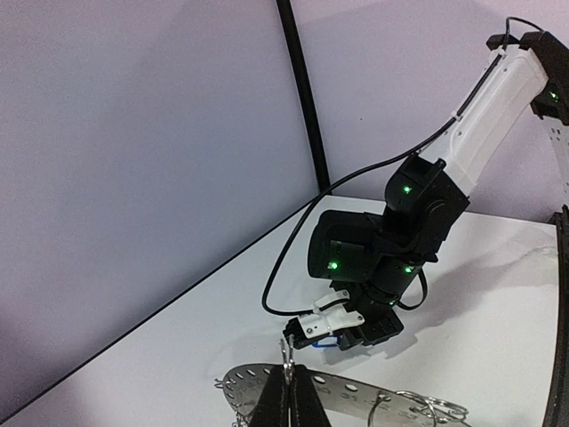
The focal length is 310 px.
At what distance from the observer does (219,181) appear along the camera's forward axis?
739 mm

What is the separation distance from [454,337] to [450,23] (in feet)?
2.148

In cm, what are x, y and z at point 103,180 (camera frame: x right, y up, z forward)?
(-34.6, 6.9, 53.6)

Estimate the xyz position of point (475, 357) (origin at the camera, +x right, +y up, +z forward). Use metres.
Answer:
(0.276, -0.199, 0.333)

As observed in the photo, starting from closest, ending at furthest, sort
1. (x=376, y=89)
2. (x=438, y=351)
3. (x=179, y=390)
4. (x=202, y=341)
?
(x=438, y=351) < (x=179, y=390) < (x=202, y=341) < (x=376, y=89)

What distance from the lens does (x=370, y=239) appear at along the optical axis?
0.291 meters

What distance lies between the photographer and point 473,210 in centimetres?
70.9

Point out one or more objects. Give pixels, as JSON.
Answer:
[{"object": "keyring", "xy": [355, 391]}, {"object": "black cable", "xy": [282, 255]}]

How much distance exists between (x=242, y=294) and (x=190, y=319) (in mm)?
119

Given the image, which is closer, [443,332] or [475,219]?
[443,332]

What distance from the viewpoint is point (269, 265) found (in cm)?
68.9

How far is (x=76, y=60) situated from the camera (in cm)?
44.5

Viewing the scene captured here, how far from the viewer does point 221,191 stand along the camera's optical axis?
748mm

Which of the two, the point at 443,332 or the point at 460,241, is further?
the point at 460,241

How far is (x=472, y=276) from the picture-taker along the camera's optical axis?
473mm

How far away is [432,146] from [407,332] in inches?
11.34

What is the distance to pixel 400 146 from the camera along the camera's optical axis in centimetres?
78.5

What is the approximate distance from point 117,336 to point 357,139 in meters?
0.831
